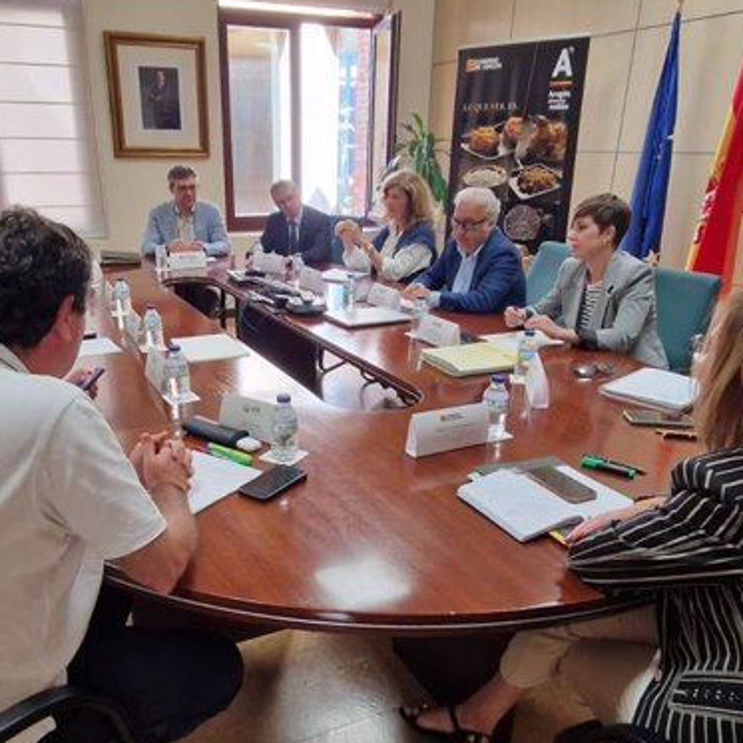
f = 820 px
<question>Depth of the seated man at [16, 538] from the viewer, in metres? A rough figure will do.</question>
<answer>1.2 meters.</answer>
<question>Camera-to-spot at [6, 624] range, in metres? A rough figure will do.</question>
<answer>1.2 meters.</answer>
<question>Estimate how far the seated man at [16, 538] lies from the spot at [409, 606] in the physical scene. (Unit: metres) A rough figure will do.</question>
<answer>0.6 meters.</answer>
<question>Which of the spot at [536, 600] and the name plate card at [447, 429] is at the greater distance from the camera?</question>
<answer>The name plate card at [447, 429].</answer>
